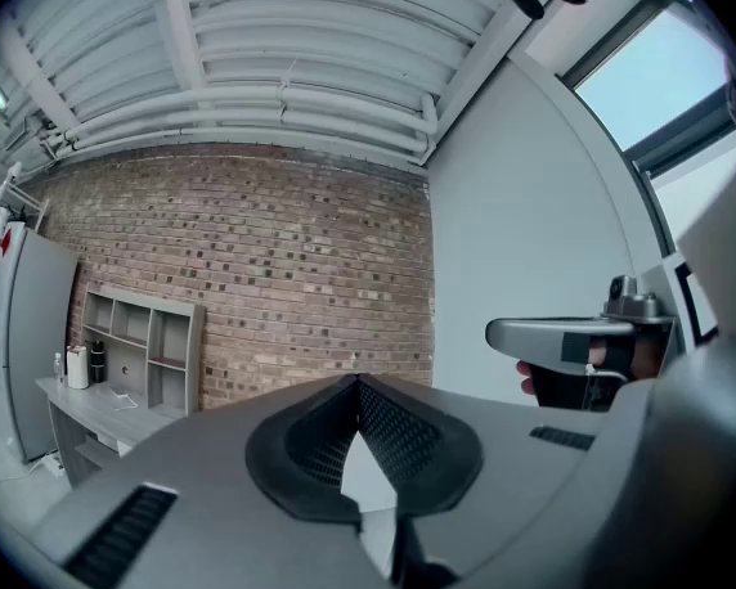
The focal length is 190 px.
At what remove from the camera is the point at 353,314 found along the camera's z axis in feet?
3.576

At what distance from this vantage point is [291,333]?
97.6 cm

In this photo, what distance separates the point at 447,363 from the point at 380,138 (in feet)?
4.809

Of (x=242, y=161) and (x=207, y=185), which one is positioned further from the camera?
(x=242, y=161)

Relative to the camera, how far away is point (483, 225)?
0.964 m

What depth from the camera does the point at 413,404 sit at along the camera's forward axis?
0.071m

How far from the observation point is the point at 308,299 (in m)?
1.026

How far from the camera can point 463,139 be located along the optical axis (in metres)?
1.061

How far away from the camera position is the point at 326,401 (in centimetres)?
7.4

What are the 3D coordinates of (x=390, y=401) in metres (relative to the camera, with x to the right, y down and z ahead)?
(0.010, 0.046, 0.078)

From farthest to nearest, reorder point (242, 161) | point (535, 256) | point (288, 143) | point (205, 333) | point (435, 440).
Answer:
point (288, 143), point (242, 161), point (205, 333), point (535, 256), point (435, 440)

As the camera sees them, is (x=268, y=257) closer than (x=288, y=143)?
Yes

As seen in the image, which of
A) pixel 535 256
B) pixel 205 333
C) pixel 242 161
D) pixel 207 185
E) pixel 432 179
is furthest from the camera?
pixel 432 179

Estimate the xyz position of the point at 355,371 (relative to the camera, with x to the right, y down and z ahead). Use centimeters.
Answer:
(-6.5, 42.8, 104.8)

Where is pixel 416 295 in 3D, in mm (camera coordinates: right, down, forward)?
(308, 5, 1227)

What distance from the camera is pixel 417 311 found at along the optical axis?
121.2 centimetres

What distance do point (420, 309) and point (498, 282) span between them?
495 millimetres

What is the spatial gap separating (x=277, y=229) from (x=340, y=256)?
405 mm

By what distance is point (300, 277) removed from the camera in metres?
1.030

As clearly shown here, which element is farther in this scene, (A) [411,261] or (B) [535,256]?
(A) [411,261]

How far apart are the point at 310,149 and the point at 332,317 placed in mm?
1200

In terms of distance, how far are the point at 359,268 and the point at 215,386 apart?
3.432 feet

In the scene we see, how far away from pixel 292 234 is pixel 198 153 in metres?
1.029
